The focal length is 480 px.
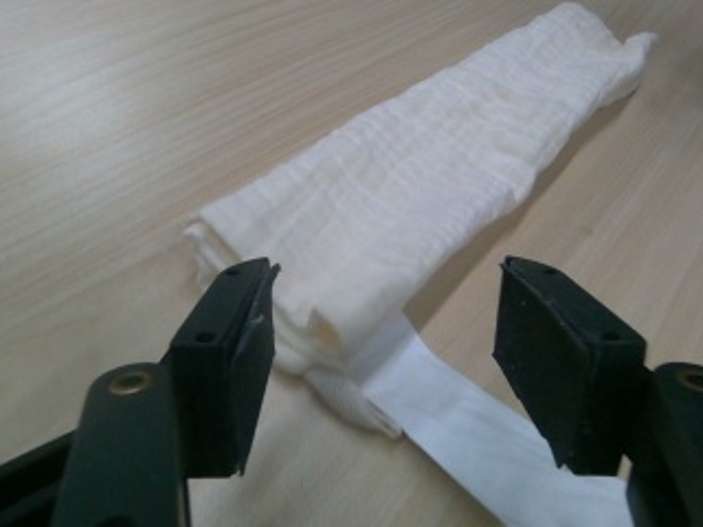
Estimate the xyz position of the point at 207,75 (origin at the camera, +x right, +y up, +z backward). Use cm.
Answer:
(-7.1, 9.3, -23.4)

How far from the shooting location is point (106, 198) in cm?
18.0

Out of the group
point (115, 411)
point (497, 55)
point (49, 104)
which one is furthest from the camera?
point (497, 55)

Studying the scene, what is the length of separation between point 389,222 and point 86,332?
10.7cm

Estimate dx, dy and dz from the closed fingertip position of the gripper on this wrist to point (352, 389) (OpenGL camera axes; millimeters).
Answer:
(-7, -32, -35)

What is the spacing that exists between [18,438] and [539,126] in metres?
0.221

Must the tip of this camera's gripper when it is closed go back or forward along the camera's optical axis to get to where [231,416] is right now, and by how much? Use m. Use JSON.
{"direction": "back", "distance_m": 0.042}

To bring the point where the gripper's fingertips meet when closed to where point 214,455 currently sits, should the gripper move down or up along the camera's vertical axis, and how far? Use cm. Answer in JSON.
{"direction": "down", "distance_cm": 2.2}

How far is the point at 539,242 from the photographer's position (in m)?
0.202

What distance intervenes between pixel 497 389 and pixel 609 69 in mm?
191

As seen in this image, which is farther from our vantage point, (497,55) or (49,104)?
(497,55)

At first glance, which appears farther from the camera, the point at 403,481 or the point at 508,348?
the point at 403,481

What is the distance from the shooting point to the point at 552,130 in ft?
0.692

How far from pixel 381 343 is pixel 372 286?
23mm

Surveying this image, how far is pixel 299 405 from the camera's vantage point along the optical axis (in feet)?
0.483

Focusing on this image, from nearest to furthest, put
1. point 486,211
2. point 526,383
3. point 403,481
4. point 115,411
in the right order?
point 115,411, point 526,383, point 403,481, point 486,211

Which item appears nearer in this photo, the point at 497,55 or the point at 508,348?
the point at 508,348

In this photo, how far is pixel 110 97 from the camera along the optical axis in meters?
0.213

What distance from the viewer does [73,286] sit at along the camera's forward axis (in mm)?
157

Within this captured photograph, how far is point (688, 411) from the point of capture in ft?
0.200

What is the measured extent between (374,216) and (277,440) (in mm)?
82

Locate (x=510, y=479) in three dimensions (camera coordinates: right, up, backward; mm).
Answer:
(48, -65, -144)

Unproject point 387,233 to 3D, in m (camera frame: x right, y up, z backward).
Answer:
(0.013, 0.010, -0.168)

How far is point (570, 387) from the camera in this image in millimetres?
74

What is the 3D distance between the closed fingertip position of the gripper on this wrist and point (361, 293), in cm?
3.5

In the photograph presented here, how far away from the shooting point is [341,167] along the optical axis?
181mm

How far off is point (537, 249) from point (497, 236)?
0.056 feet
